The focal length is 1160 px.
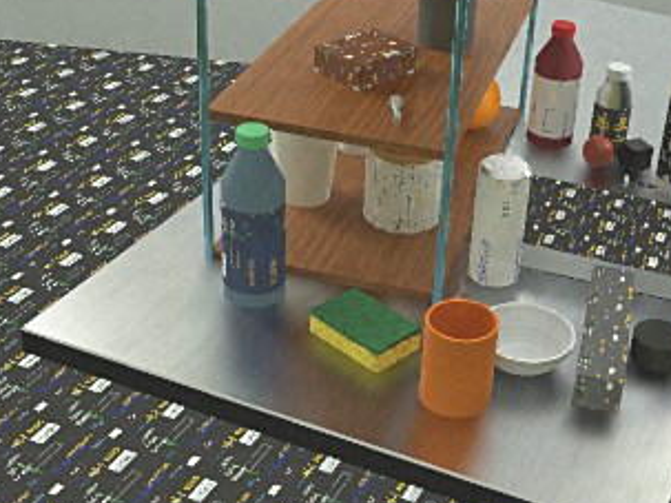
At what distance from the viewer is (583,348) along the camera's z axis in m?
1.050

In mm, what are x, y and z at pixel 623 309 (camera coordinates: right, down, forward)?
(280, 56, 1107)

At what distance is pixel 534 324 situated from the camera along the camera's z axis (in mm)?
1114

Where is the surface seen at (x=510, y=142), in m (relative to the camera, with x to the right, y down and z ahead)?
(0.227, -0.142, 1.495)

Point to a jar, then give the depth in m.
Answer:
(401, 191), 1.232 m

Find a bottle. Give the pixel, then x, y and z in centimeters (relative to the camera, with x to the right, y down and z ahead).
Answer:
(253, 222), at (-7.6, -2.7, 110.9)

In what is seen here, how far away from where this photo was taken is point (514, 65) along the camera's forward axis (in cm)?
172.1

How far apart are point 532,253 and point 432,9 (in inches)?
11.52

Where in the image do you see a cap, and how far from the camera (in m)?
(658, 346), 1.071 m

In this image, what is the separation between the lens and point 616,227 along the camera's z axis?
1253mm

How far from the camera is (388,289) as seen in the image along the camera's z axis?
1.184m

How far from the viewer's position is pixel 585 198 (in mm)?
1307

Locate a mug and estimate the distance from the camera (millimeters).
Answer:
[459, 362], 988 millimeters

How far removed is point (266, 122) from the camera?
1.132 meters

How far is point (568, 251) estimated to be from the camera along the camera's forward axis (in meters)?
1.206
